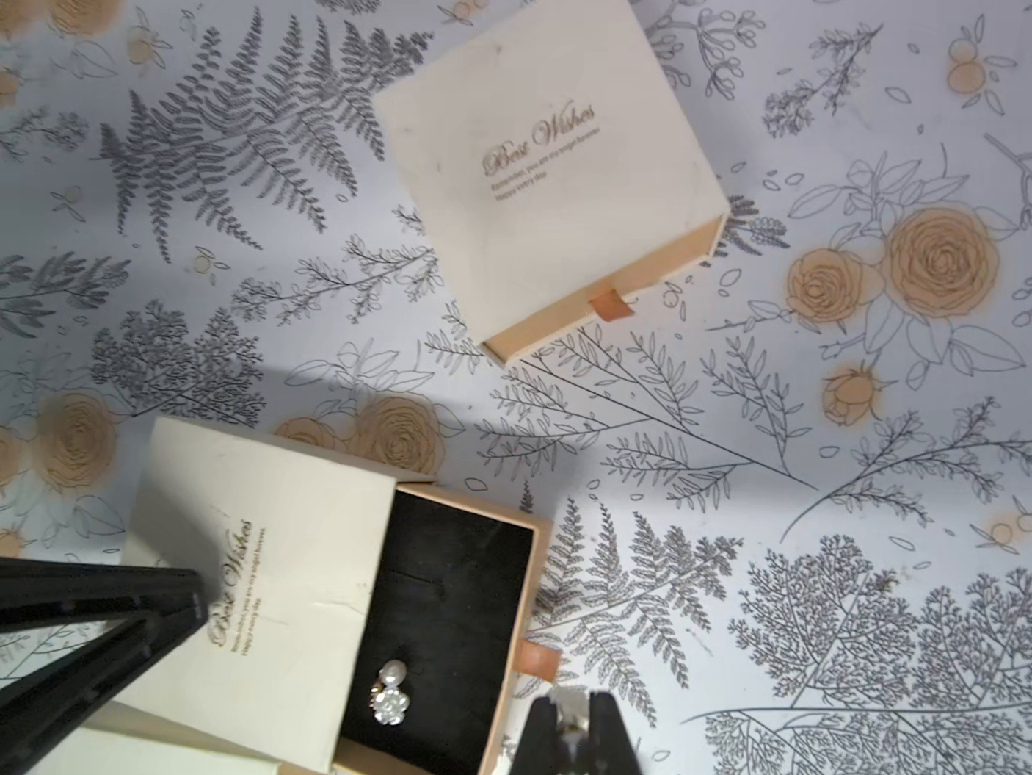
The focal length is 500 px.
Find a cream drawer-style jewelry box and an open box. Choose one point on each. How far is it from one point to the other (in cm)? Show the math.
Cream drawer-style jewelry box: at (268, 579), depth ~ 16.5 cm
Open box: at (282, 630), depth ~ 16.3 cm
Difference across the image ~ 1.6 cm
Depth difference = 16.5 - 16.3 = 0.2 cm
Distance = sqrt(difference across the image**2 + depth difference**2) = sqrt(1.6**2 + 0.2**2) = 1.6 cm
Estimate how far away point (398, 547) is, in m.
0.177
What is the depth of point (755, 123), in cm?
18.9
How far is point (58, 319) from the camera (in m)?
0.221
